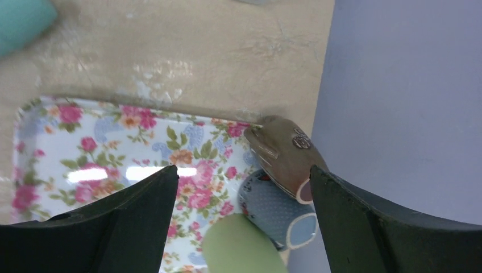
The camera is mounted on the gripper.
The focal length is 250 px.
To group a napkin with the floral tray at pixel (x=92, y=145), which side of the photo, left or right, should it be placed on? left
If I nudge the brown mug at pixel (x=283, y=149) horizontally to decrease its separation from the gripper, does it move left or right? left
